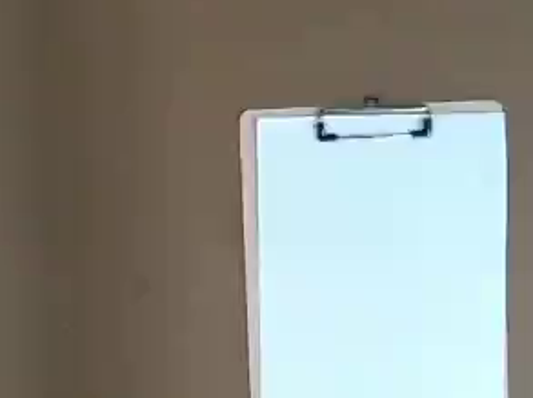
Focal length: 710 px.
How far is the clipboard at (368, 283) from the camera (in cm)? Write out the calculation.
Real span ≈ 22.3 cm
Edges: (246, 288), (504, 278)
Apparent span = sqrt((504 - 246)^2 + (288 - 278)^2) = 258 px
Depth = focal length * real span / apparent span = 710 * 22.3 / 258 = 61.4 cm
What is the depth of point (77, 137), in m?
0.591
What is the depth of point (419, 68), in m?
0.595
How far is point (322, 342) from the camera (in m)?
0.601
